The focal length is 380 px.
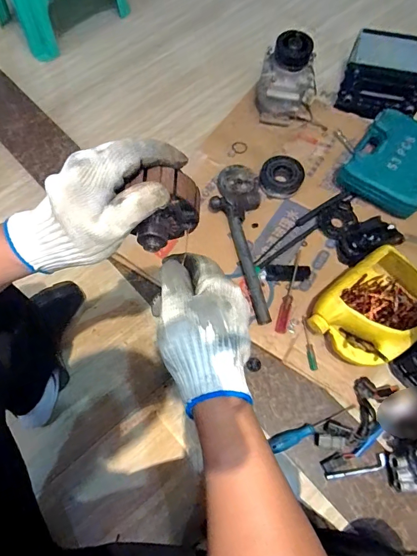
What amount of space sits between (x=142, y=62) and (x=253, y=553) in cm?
132.9

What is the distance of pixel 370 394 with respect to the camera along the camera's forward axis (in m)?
0.759

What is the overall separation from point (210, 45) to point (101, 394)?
1.165m

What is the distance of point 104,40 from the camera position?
49.48 inches

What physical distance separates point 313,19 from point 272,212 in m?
0.816

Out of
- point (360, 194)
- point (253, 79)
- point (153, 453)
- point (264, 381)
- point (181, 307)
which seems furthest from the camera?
point (253, 79)

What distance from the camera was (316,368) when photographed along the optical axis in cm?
78.8

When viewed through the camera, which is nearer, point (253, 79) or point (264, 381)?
point (264, 381)

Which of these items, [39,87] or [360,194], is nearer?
[360,194]

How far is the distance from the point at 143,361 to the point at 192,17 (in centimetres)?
119.9

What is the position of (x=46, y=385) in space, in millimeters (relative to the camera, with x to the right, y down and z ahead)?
(-305, 202, 673)

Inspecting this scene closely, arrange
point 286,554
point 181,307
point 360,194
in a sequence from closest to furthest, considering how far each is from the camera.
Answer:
point 286,554 → point 181,307 → point 360,194

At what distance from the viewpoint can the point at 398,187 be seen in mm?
931

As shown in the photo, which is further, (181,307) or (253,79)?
(253,79)

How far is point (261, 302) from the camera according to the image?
2.680 ft

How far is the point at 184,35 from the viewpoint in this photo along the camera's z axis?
131.5cm

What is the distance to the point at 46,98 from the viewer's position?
3.800 feet

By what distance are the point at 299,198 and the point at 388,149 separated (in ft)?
0.784

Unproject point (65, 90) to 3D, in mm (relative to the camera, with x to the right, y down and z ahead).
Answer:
(-438, -564, 1170)

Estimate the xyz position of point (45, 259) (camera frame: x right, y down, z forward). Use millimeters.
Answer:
(-136, -14, 309)

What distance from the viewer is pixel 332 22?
135.1 cm

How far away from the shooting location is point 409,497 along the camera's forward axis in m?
0.700

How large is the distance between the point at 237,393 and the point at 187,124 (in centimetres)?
99.5
